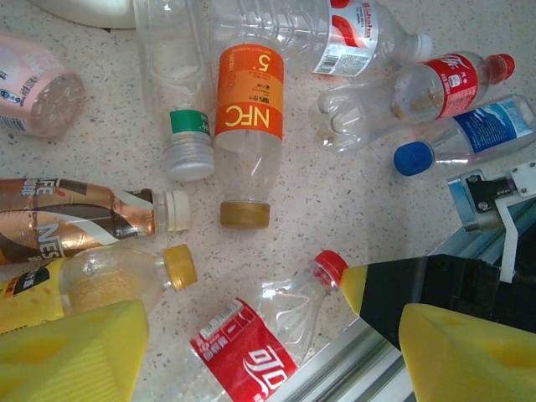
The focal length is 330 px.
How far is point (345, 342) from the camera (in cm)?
28.5
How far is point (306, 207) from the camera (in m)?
0.309
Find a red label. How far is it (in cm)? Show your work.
Location: (458, 75)
Endpoints: (447, 54), (461, 112)
Size in the image = sqrt((461 - 447)**2 + (112 - 54)**2) = 60 px
Physical size ~ 5.8 cm
Depth = focal length * physical size / size in the image = 330 * 5.8 / 60 = 31.9 cm
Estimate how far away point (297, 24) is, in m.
0.295
